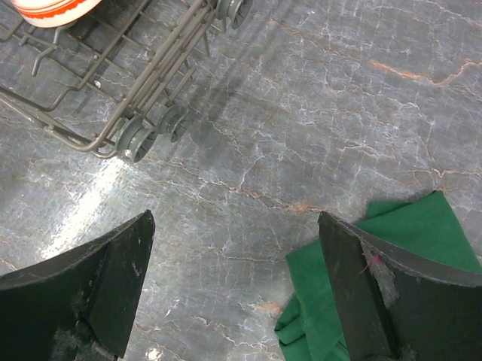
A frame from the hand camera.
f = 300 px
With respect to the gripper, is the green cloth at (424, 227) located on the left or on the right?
right
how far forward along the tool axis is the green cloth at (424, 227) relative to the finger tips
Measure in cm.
6.5 centimeters
